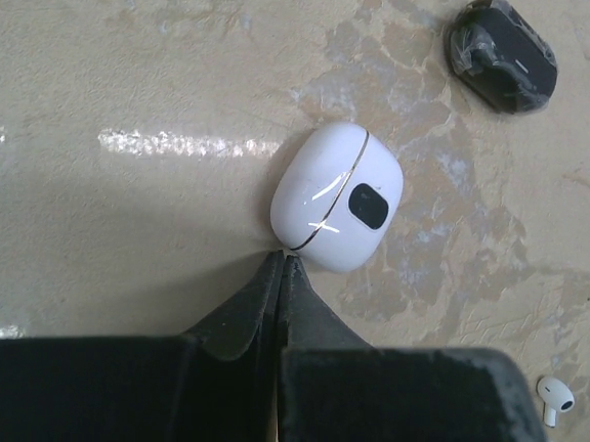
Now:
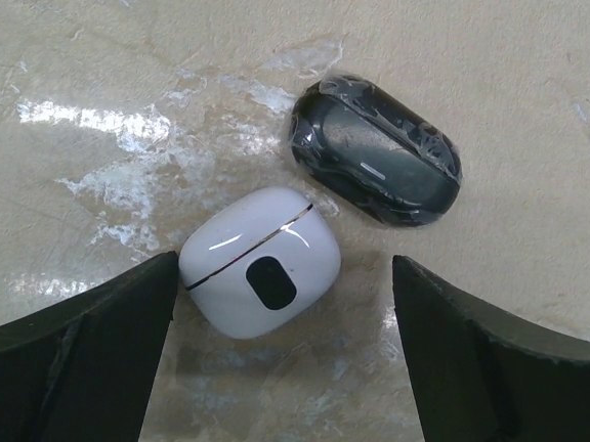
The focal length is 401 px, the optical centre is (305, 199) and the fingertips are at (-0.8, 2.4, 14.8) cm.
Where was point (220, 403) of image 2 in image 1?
[417, 277]
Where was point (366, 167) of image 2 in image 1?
[518, 63]
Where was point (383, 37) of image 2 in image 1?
out of view
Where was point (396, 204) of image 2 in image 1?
[533, 91]
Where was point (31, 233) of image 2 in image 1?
[264, 142]
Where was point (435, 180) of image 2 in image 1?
[551, 73]
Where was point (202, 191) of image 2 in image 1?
[389, 97]
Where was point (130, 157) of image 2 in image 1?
[336, 66]
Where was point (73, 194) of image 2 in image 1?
[296, 103]
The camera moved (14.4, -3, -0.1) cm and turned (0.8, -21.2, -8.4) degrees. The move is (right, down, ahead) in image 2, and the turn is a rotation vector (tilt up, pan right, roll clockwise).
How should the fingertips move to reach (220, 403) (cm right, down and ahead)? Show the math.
Match in image 1: (417, 277)
Lens distortion: small
With the camera's turn undone = (417, 277) rotated by (-0.8, 21.2, 8.4) degrees = (588, 330)
Parallax in x = 588 - 220 = 368 px
Pixels from centre = 588 - 305 = 283 px
Depth = (focal length * move right - pixels from centre * move ahead) / parallax = (401 * 14.4 - 283 * (-0.1)) / 368 = (5774.4 - (-28.3)) / 368 = 5802.7 / 368 = 15.8 cm
Right of the camera = (x - centre x) * depth / focal length = (220 - 305) * 15.8 / 401 = -3.3 cm
Down from the camera = (y - centre y) * depth / focal length = (403 - 199) * 15.8 / 401 = 8.0 cm
Offset = (right, down, depth) - fingertips = (-3.3, 8.0, 15.8) - (-0.8, 2.4, 14.8) = (-2.5, 5.6, 1.0) cm
If I closed now, would that point be between the fingertips? no
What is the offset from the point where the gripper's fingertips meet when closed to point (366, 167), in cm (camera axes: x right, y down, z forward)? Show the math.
Match in image 1: (518, 63)
Lens distortion: small
With the camera's turn undone = (518, 63) rotated by (-0.8, 21.2, 8.4) degrees = (794, 79)
Parallax in x = 794 - 366 = 428 px
Pixels from centre = 794 - 305 = 489 px
Depth = (focal length * move right - pixels from centre * move ahead) / parallax = (401 * 14.4 - 489 * (-0.1)) / 428 = (5774.4 - (-48.9)) / 428 = 5823.3 / 428 = 13.6 cm
Right of the camera = (x - centre x) * depth / focal length = (366 - 305) * 13.6 / 401 = 2.1 cm
Down from the camera = (y - centre y) * depth / focal length = (167 - 199) * 13.6 / 401 = -1.1 cm
Offset = (right, down, depth) - fingertips = (2.1, -1.1, 13.6) - (-0.8, 2.4, 14.8) = (2.9, -3.5, -1.2) cm
If I closed now, would that point be between the fingertips? no
